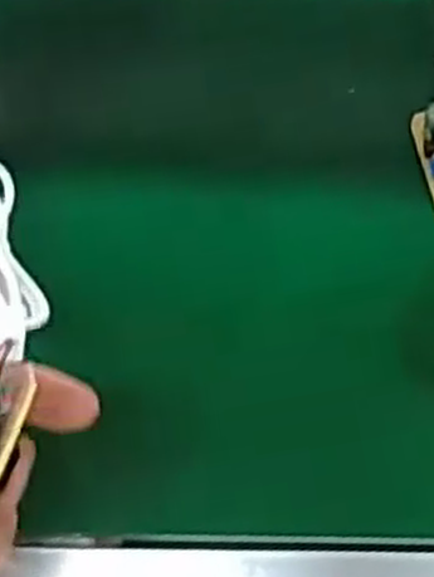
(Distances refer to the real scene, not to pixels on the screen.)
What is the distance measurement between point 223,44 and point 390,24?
0.308 ft

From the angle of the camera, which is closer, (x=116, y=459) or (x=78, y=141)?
(x=116, y=459)

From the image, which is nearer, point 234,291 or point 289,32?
point 234,291

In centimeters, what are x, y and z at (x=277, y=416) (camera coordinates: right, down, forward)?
(2.6, 5.4, 42.6)

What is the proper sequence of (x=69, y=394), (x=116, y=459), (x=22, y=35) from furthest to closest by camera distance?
(x=22, y=35), (x=116, y=459), (x=69, y=394)

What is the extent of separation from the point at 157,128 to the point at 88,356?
0.544 ft

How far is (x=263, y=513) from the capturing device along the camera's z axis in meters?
0.420

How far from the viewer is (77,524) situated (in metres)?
0.410

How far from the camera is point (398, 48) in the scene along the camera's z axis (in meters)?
0.521

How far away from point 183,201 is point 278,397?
0.095 m

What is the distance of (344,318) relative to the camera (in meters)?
0.429

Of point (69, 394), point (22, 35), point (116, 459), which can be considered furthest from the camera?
point (22, 35)

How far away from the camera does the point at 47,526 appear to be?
0.406 m

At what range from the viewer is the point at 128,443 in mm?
421

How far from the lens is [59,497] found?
41.0cm

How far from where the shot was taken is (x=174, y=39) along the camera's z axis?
0.533 meters

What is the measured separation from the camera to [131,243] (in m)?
0.434

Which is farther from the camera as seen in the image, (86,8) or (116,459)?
(86,8)

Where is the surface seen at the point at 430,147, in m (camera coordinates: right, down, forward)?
(0.091, -0.059, 0.407)

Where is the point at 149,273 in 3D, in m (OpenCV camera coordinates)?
(-0.029, -0.007, 0.434)

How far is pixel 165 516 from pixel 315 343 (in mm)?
93

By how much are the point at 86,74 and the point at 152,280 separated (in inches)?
6.01

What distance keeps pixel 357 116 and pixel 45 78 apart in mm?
172
